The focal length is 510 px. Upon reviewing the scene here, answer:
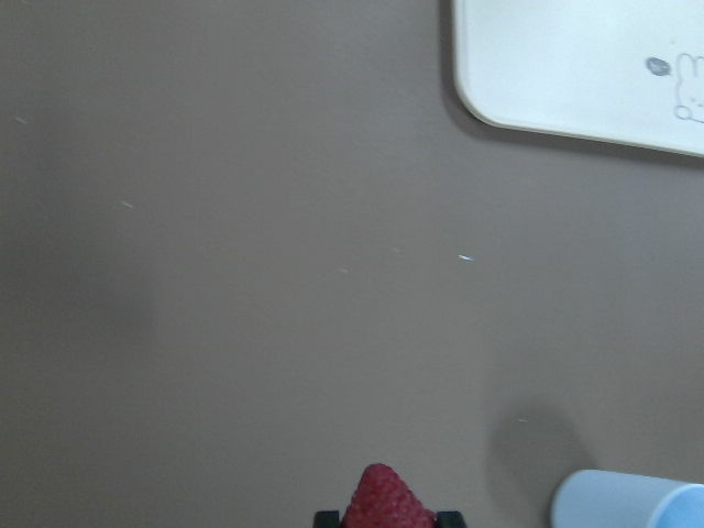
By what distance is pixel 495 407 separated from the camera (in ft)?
1.122

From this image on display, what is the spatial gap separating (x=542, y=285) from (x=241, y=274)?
0.215 metres

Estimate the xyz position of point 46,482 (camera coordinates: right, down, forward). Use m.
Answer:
(-0.145, 0.102, 0.241)

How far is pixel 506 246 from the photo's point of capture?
361mm

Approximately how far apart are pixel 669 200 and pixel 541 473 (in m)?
0.247

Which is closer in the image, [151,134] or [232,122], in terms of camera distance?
[151,134]

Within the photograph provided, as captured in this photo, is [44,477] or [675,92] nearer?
[44,477]

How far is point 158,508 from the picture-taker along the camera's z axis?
0.256m

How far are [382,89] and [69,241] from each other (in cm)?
20.9

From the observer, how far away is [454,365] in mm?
335

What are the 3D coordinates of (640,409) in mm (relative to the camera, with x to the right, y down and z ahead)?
(215, 106, 381)

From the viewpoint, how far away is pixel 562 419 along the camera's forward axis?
1.181 ft

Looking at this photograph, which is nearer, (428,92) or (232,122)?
(232,122)

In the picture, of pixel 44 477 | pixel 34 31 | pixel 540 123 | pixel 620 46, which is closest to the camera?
pixel 44 477

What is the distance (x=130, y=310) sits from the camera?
0.263 meters

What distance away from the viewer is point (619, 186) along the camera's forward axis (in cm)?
40.1

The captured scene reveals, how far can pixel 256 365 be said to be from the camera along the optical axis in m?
0.288

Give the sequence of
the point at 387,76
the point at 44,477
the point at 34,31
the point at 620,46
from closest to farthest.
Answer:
the point at 44,477, the point at 34,31, the point at 387,76, the point at 620,46

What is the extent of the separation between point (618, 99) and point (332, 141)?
0.255m

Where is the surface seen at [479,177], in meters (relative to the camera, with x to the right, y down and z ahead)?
(0.089, -0.063, 0.359)

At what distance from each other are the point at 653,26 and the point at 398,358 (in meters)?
0.377

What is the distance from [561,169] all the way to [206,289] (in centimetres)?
27.1

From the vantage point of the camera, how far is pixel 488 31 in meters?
0.373
